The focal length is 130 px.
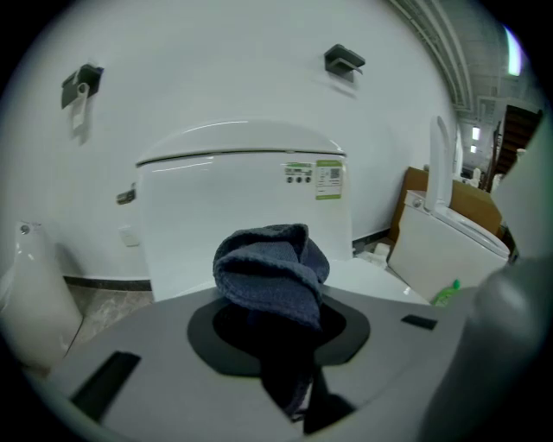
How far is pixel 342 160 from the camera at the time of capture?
0.687 feet

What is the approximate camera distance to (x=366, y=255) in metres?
0.766

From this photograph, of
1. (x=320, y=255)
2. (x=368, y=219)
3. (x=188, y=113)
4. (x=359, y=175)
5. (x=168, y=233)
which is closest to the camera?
(x=320, y=255)

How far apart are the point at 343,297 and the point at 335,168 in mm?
209

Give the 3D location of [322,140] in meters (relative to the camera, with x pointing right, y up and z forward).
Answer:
(0.080, 0.136, 0.196)

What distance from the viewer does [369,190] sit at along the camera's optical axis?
0.684 meters

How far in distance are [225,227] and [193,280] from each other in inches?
3.91

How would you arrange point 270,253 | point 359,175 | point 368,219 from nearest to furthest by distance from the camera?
point 270,253, point 359,175, point 368,219

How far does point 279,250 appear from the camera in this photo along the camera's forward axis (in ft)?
0.280

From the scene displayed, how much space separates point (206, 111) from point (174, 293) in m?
0.487

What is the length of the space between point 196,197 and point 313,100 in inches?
22.04

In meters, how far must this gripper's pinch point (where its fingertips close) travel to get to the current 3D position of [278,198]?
0.128

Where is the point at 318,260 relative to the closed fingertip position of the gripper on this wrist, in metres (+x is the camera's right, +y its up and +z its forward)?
(0.029, 0.017, -0.002)

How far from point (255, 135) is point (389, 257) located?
3.298 feet

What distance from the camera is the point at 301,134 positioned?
0.188m

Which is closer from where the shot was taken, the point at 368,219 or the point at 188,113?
the point at 188,113

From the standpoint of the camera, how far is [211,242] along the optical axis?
7.10 inches

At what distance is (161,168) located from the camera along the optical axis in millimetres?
137

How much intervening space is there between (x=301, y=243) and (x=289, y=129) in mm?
183

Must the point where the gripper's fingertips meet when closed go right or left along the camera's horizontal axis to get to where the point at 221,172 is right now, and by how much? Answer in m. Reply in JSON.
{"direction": "left", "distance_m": 0.085}

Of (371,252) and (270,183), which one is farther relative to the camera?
(371,252)

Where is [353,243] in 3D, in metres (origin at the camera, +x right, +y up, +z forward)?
(0.543, -0.168, 0.824)

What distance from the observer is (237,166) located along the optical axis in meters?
0.175

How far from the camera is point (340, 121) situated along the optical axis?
46.2 centimetres

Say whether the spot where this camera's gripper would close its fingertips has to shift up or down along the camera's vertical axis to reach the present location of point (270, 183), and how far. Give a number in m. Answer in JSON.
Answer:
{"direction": "up", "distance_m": 0.108}

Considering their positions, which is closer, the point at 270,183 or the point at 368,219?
the point at 270,183

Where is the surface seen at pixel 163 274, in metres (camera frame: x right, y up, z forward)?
(-0.178, -0.089, 0.158)
